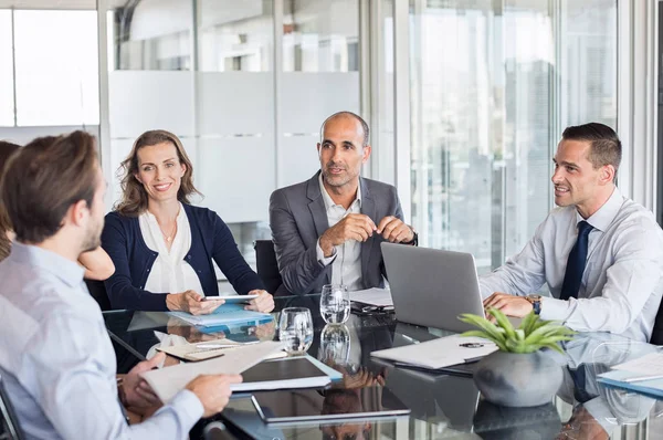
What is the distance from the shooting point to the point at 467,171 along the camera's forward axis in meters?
5.69

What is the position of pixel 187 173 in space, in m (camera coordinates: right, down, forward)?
(-0.58, -0.19, 3.69)

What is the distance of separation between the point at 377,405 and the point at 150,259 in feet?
5.89

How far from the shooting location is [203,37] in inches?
215

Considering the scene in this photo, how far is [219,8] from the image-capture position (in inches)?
216

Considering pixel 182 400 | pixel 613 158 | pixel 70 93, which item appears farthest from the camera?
pixel 70 93

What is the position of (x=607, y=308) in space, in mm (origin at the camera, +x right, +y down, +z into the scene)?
(838, 270, 2805)

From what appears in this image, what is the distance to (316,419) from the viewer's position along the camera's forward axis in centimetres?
181

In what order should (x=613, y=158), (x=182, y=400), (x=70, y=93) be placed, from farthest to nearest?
(x=70, y=93) > (x=613, y=158) > (x=182, y=400)

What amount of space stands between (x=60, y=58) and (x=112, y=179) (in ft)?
2.47

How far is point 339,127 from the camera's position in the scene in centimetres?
382

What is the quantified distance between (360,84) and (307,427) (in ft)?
14.3

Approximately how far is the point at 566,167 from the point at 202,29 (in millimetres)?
2848

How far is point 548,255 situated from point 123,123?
2.82 meters

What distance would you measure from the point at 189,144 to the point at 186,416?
392cm

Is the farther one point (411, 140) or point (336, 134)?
point (411, 140)

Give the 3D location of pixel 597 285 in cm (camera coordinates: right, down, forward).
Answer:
(90, 22, 313)

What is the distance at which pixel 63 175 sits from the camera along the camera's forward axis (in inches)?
63.5

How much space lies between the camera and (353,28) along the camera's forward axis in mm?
5910

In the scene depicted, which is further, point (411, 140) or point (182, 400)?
point (411, 140)

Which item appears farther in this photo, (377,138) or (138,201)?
(377,138)

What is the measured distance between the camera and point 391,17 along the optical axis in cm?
577

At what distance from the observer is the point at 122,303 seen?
10.7 feet
